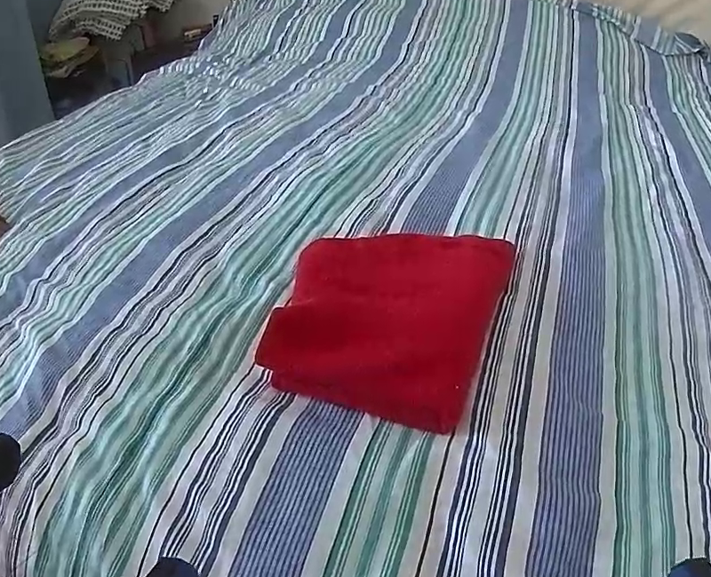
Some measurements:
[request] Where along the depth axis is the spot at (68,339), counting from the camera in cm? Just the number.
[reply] 55.4
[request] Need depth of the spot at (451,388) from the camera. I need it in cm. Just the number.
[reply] 44.6
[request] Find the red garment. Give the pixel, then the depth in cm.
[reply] (392,328), 49.8 cm
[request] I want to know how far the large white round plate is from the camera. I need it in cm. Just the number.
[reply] no large white round plate visible
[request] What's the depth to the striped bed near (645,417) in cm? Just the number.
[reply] 42.0
